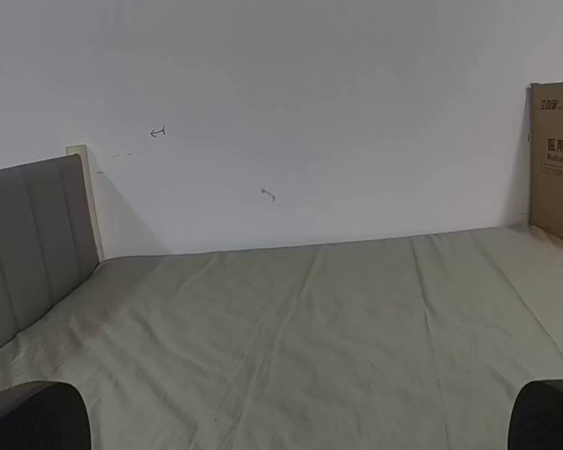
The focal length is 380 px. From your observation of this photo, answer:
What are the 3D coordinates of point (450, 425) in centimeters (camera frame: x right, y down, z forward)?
(21.1, 26.1, 41.7)

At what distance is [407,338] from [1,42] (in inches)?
61.75

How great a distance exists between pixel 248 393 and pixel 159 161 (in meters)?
0.842

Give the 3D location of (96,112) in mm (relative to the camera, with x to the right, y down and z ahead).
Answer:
(-607, -357, 1118)

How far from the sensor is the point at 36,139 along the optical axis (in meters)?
1.140

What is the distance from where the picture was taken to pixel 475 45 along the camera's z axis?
40.98 inches

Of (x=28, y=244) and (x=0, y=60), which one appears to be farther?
(x=0, y=60)

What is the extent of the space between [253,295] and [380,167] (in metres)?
0.585

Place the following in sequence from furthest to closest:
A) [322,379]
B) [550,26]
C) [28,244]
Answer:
[550,26]
[28,244]
[322,379]

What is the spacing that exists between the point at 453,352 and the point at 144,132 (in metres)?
1.043

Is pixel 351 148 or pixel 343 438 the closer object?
pixel 343 438

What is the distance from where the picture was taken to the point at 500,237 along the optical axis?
1.067 meters

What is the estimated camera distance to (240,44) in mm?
1062

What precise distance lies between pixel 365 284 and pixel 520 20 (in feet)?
3.410

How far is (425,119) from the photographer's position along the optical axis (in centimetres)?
111.5

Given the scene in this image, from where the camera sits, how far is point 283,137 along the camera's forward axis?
1.138 metres

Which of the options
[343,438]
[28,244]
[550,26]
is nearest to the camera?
[343,438]

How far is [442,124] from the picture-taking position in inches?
44.01

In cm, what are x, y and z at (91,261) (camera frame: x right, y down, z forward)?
(-59.8, 12.3, 111.0)

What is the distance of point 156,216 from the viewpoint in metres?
1.205

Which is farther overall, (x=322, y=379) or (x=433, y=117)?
(x=433, y=117)

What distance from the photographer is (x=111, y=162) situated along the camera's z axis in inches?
45.65

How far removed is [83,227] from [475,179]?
49.96 inches
